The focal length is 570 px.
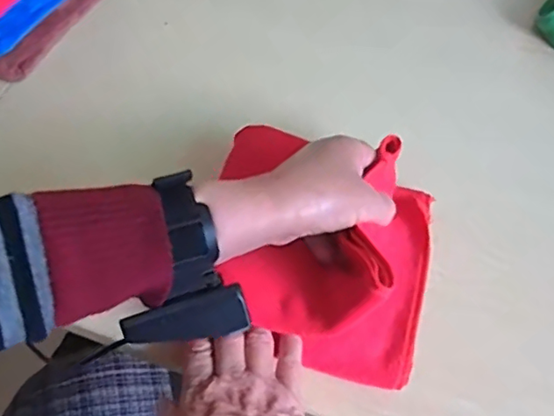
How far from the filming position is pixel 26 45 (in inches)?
20.78

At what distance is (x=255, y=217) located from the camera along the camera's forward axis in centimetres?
31.9

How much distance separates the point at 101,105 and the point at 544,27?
0.460 meters

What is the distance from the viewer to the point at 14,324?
280 mm

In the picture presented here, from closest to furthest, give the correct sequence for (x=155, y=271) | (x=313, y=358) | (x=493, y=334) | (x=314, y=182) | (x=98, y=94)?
1. (x=155, y=271)
2. (x=314, y=182)
3. (x=313, y=358)
4. (x=493, y=334)
5. (x=98, y=94)

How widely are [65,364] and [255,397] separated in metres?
0.299

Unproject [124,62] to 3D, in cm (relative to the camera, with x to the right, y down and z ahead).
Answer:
(-15.8, -15.1, 59.4)

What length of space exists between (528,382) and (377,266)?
0.492ft

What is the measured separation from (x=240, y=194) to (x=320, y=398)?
15.2 centimetres

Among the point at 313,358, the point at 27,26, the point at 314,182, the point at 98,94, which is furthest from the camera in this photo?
the point at 98,94

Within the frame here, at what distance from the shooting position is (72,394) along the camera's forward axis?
52.6 cm

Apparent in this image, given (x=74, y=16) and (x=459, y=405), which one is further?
(x=74, y=16)

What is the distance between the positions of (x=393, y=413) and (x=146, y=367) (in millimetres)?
276

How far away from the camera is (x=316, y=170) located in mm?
351

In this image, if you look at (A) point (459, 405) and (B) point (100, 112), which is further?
(B) point (100, 112)

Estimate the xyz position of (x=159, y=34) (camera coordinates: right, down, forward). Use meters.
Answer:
(-0.124, -0.182, 0.601)

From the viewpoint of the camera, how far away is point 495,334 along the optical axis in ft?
1.369

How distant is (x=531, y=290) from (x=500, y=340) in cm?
5.2

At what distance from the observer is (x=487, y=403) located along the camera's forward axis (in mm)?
384

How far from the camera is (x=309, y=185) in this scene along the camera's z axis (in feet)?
1.117

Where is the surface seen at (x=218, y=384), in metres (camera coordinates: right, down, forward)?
(-0.035, 0.106, 0.344)

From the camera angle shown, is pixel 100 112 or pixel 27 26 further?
pixel 100 112

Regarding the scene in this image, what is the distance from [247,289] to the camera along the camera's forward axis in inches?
14.32
